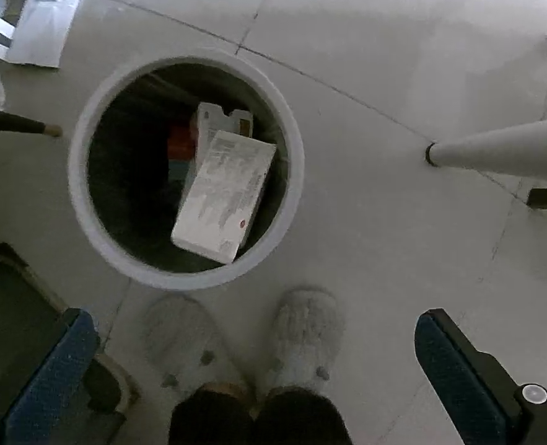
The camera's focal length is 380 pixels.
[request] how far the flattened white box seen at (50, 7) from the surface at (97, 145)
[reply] 47.4 cm
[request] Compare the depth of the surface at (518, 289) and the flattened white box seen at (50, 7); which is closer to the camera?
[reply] The flattened white box seen at (50, 7)
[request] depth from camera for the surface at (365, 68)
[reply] 68.3 cm
